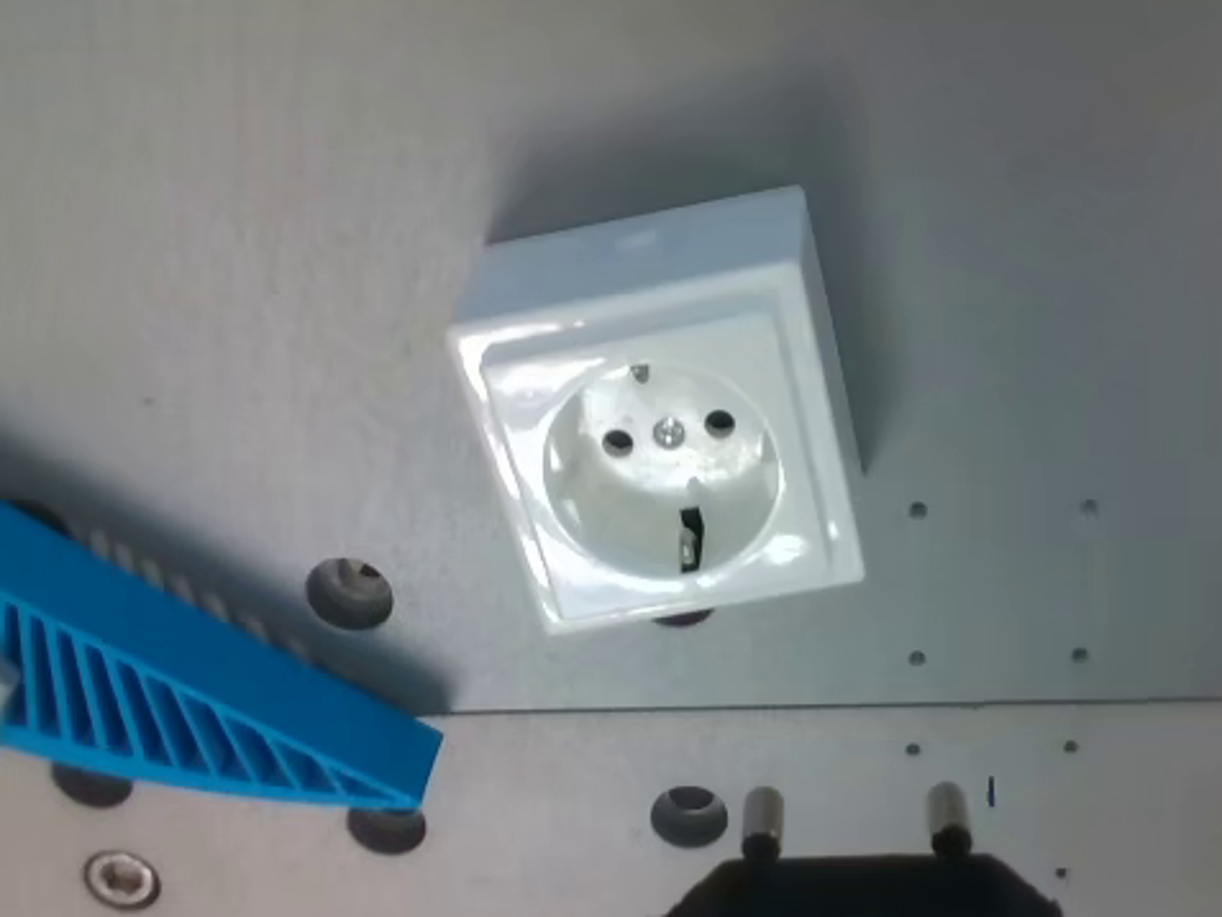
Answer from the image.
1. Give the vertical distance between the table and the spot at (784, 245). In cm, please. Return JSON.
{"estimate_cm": 3.6}
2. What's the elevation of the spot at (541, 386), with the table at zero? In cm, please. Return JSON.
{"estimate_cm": 4.9}
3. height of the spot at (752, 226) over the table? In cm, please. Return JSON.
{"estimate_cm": 2.2}
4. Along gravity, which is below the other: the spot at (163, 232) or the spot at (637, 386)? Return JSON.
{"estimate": "spot at (163, 232)"}
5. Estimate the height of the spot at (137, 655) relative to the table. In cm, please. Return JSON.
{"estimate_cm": 3.2}
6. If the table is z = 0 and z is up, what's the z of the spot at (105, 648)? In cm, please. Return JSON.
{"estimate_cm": 3.4}
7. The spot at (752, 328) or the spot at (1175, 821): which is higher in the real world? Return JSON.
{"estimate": "spot at (752, 328)"}
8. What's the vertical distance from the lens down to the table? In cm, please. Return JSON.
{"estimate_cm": 29.7}
